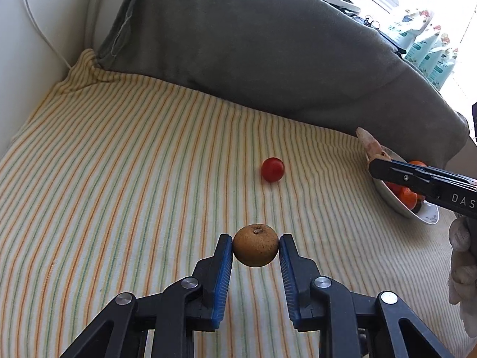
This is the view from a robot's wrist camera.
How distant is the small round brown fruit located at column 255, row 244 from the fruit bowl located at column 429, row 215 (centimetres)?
It comes to 33.9 centimetres.
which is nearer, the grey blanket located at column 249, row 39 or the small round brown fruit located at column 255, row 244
The small round brown fruit is the nearer one.
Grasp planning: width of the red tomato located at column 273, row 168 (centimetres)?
The red tomato located at column 273, row 168: about 2.4 centimetres.
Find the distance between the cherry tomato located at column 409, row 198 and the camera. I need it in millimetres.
The depth is 264 millimetres.
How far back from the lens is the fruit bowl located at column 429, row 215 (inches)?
I'd say 11.2 inches.
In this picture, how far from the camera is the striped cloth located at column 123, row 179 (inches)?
Its depth is about 6.5 inches.
